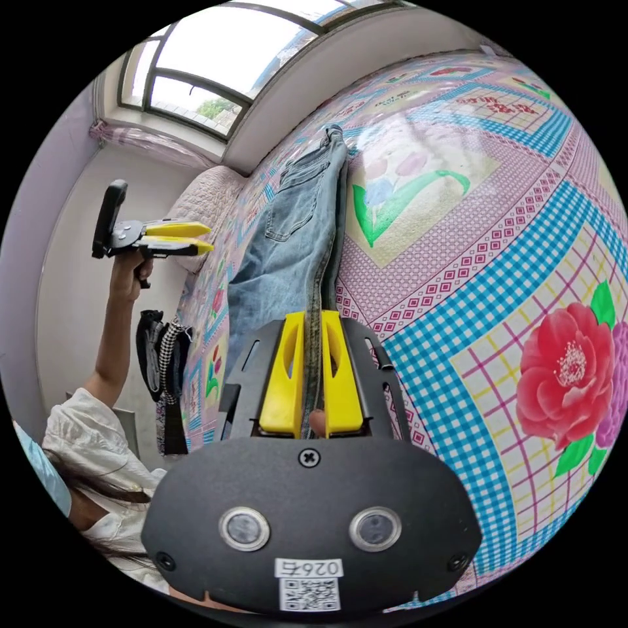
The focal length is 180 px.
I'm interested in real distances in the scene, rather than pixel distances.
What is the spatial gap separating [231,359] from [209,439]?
9.23 inches

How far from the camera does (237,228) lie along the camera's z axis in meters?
0.68

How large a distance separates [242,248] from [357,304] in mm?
468

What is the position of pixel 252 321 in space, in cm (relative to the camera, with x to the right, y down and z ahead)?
(-9.3, 0.6, 26.5)

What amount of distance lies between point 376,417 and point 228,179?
6.454ft

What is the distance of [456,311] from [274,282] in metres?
0.21

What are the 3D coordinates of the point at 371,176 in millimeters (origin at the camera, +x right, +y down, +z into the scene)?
(69, -173, 180)

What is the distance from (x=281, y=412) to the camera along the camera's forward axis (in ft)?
0.21

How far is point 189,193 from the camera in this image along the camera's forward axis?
1149 millimetres

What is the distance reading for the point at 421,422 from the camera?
0.09 meters

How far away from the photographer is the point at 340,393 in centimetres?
7.0

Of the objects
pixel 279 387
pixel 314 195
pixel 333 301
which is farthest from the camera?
pixel 314 195

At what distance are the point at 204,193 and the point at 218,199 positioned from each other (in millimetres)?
145

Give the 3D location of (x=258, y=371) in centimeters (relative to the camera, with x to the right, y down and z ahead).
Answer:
(-2.5, 2.4, 7.7)

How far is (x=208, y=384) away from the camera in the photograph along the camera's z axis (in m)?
0.40

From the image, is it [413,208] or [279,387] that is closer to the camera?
[279,387]

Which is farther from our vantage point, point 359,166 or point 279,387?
point 359,166

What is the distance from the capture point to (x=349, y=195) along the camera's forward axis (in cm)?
19.9

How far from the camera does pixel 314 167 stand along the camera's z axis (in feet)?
0.82

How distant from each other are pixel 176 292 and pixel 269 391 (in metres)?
2.17

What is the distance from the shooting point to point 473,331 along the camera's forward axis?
3.24 inches

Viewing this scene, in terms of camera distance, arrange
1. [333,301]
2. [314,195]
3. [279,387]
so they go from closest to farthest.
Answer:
[279,387] → [333,301] → [314,195]

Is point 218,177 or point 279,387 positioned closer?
point 279,387
